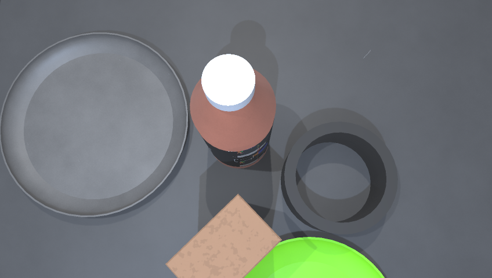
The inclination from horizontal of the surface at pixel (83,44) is 33 degrees.
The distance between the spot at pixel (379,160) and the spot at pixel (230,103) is 18.2 cm.
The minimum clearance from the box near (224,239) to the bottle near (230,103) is 3.2 cm.
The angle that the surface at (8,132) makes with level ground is 41 degrees.
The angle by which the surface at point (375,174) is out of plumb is 0 degrees.
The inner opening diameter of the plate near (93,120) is 17.7 cm.
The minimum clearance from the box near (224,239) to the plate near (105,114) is 6.3 cm.
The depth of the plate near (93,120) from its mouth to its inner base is 1.3 cm.
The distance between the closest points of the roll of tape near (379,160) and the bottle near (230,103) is 2.0 cm.
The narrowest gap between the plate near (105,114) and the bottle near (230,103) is 1.9 cm.
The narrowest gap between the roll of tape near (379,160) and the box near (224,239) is 2.6 cm.
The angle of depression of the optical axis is 79 degrees.
